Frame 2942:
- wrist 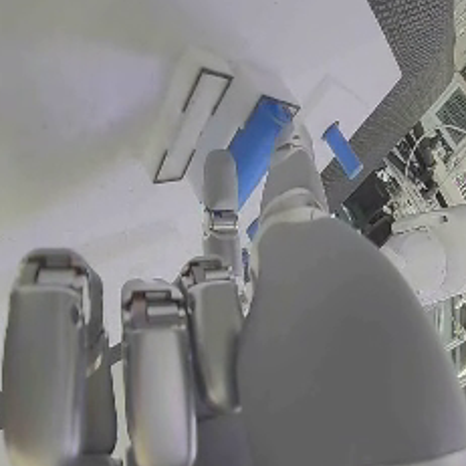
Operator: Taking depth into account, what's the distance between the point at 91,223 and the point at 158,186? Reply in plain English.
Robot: The point at 91,223 and the point at 158,186 are 40 millimeters apart.
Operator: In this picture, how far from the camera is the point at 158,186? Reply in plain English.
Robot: The camera sees the point at 158,186 at a depth of 152 millimeters.
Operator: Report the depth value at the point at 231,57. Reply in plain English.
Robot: The picture puts the point at 231,57 at a depth of 118 millimeters.
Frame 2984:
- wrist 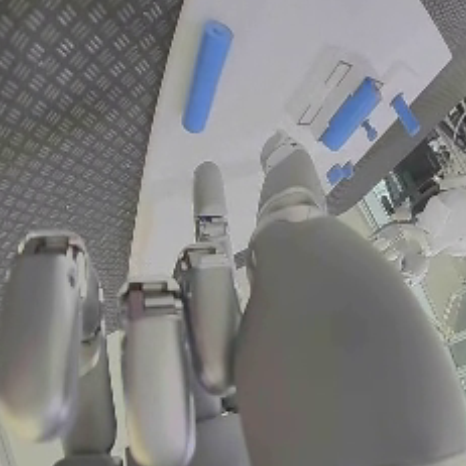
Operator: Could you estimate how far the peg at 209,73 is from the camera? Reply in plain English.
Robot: From the lens, the peg at 209,73 is about 125 millimeters away.
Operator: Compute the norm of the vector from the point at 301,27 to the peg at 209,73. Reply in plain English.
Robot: The real-world distance between the point at 301,27 and the peg at 209,73 is approximately 68 millimeters.
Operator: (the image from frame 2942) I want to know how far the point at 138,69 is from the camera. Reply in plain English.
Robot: From where the picture was taken, the point at 138,69 is about 96 millimeters away.
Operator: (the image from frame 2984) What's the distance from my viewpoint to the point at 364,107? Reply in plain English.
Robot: The point at 364,107 lies at roughly 206 millimeters from the camera.
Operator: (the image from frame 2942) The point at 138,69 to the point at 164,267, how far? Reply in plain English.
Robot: The distance separating the point at 138,69 and the point at 164,267 is roughly 156 millimeters.
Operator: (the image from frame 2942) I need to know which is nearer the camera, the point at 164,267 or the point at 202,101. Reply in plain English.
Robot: Comparing how far the point at 164,267 and the point at 202,101 are from the camera, the nearer is the point at 202,101.
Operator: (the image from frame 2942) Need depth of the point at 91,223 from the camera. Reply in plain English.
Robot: The point at 91,223 sits 136 millimeters from the camera.
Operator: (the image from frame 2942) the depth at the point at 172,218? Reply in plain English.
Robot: The distance between the lens and the point at 172,218 is 185 millimeters.
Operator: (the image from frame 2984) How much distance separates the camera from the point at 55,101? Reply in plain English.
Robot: Measured from the camera, the point at 55,101 is 110 millimeters away.
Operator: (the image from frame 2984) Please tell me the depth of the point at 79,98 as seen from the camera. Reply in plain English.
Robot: The z-distance from the camera to the point at 79,98 is 117 millimeters.
